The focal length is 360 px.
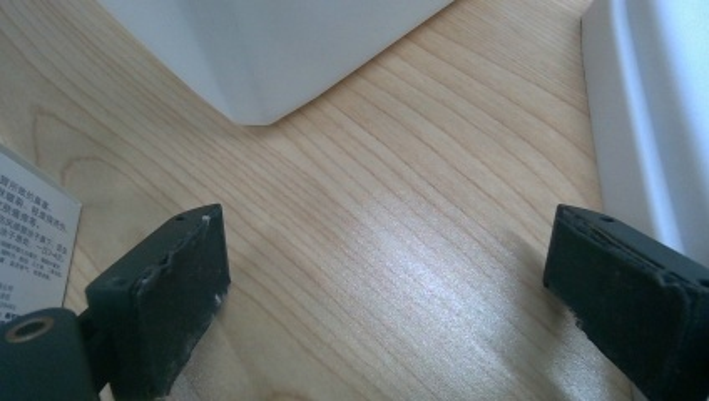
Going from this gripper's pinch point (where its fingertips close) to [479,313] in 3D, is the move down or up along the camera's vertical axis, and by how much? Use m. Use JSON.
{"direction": "down", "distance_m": 0.023}

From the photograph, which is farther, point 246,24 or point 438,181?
point 438,181

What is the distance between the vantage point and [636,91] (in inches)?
4.28

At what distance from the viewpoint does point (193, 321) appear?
0.235 ft

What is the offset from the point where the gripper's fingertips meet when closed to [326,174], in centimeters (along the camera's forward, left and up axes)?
(0.3, 1.7, 1.5)

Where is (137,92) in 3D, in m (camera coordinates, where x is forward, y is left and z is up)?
(0.133, 0.080, 0.040)

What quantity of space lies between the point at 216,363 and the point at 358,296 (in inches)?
1.55

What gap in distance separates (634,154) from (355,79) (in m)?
0.091

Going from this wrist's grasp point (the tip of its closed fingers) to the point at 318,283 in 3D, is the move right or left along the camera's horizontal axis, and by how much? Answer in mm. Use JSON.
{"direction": "left", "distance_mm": 19}

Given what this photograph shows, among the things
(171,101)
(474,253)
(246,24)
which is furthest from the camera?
(171,101)

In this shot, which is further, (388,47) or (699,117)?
(388,47)

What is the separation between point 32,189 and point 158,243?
0.171 feet

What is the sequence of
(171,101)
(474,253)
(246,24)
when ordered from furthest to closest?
(171,101) → (474,253) → (246,24)

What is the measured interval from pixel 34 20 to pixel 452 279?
196mm

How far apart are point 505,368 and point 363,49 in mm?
105

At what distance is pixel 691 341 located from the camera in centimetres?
5.4

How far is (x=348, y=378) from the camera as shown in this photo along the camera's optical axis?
89mm

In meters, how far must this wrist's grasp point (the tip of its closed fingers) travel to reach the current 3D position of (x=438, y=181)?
0.022

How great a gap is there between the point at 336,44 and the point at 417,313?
82 mm

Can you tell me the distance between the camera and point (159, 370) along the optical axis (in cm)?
6.1

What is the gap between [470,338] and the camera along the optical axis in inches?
3.66

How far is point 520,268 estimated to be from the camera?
10.1cm

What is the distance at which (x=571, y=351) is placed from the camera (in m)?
0.091

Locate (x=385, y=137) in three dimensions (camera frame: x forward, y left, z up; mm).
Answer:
(122, -11, 21)

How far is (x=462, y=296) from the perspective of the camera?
0.321ft

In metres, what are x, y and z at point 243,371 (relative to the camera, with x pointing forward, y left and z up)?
(0.090, 0.027, -0.043)

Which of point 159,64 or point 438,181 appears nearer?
point 438,181
